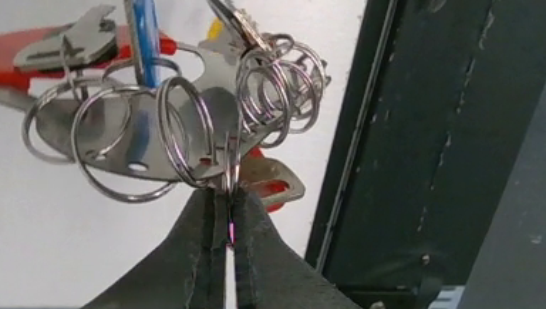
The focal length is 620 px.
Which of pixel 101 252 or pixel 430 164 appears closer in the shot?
pixel 101 252

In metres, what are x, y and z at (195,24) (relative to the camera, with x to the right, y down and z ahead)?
(-0.047, -0.078, 0.368)

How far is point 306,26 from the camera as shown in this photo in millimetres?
389

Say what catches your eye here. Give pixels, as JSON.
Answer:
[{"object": "keyring", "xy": [127, 130]}]

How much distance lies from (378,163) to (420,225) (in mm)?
69

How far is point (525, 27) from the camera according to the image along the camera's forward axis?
1.413 feet

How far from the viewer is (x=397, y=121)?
0.440 metres

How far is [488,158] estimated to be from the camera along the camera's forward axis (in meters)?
0.472

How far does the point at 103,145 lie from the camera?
13.5 centimetres

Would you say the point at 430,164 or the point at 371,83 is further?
the point at 430,164

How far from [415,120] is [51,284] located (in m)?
0.278

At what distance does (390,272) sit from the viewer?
49.6 cm

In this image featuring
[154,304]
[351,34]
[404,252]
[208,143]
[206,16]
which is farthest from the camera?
[404,252]

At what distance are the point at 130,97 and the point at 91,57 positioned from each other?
0.015 meters

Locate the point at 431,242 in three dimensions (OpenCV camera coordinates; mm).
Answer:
(123, 68, 493)

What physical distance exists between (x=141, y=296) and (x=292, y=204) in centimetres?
36.2

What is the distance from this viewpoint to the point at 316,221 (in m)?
0.460

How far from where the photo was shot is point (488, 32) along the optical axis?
42.4 centimetres
